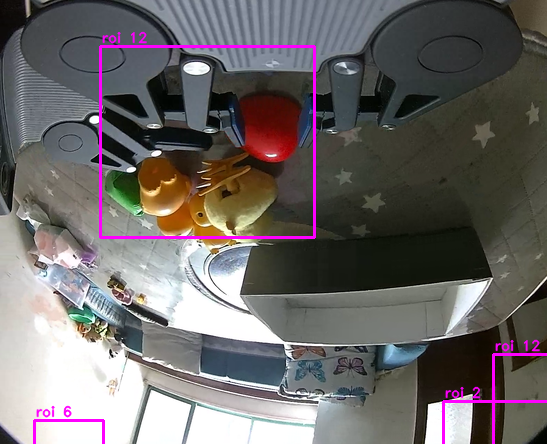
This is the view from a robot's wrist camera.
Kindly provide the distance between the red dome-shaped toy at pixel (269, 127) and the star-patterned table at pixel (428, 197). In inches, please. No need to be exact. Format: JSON {"value_in": 7}
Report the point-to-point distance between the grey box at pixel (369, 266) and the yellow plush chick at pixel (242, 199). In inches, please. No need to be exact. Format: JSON {"value_in": 6}
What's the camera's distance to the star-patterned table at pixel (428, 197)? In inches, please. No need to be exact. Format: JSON {"value_in": 9}
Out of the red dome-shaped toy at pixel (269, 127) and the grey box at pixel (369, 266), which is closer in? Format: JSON {"value": "red dome-shaped toy"}
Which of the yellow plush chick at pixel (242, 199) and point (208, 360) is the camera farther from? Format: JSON {"value": "point (208, 360)"}
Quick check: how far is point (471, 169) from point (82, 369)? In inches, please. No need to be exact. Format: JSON {"value_in": 112}
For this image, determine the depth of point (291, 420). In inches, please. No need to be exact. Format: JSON {"value_in": 77}
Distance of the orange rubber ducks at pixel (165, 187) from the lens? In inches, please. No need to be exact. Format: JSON {"value_in": 8}
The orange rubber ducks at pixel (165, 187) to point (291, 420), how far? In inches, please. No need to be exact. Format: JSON {"value_in": 104}
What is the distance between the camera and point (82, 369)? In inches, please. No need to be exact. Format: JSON {"value_in": 63}
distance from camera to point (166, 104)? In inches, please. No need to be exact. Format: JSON {"value_in": 4}
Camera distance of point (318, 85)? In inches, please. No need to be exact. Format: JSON {"value_in": 7}
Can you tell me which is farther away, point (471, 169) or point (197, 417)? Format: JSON {"value": "point (197, 417)"}
